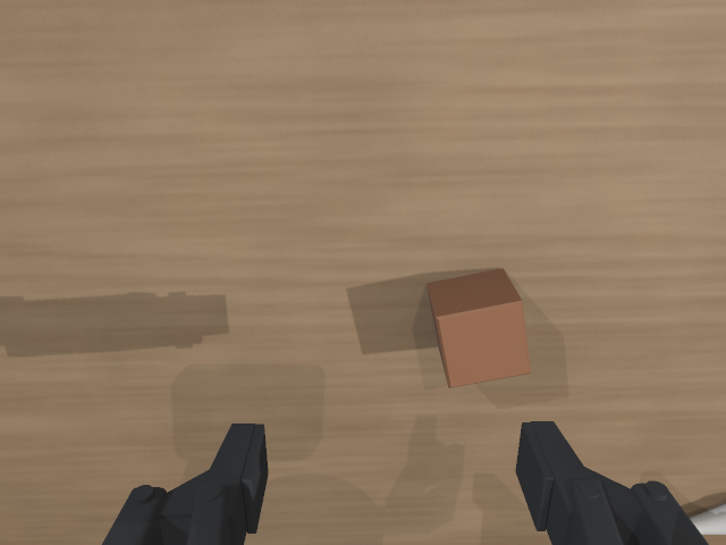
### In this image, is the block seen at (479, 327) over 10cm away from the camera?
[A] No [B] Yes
B

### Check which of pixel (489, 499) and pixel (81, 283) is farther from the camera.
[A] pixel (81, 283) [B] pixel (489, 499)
B

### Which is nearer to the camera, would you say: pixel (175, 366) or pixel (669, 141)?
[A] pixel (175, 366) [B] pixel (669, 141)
B

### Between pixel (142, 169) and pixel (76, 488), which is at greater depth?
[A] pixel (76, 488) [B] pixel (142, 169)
A

